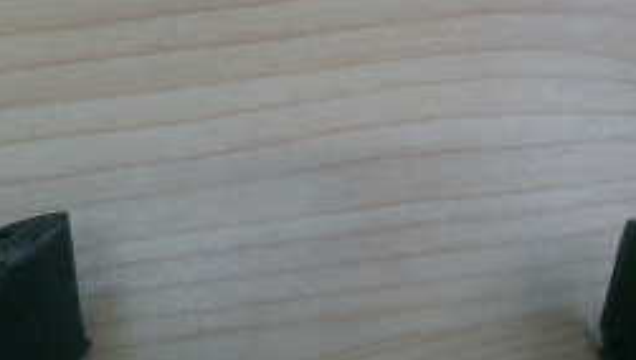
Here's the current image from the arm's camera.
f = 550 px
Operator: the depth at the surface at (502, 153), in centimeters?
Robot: Close to 11.8 centimeters.
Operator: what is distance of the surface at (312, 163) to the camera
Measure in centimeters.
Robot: The depth is 11.4 centimeters.
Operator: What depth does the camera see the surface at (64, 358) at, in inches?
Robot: Approximately 3.1 inches.
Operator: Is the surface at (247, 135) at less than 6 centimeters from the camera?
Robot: No
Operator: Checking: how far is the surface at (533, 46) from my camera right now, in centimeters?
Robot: Somewhere near 13.3 centimeters.
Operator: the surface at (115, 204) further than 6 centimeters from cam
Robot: Yes
